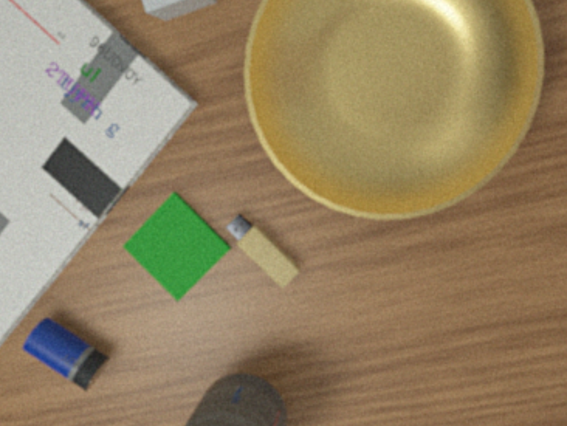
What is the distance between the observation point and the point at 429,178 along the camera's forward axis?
366 millimetres

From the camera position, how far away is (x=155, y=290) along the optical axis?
0.420 metres

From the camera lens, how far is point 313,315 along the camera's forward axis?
1.336ft

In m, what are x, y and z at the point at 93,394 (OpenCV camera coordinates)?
(-0.132, 0.126, 0.440)

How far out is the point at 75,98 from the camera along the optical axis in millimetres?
393

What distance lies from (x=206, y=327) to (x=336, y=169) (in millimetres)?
137

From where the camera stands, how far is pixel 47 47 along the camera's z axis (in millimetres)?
390

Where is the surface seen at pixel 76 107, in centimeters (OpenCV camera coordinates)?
(-12.6, -6.4, 39.4)

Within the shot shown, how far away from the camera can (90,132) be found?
1.296 feet

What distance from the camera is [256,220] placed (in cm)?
40.3

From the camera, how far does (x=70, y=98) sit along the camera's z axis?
1.291 feet
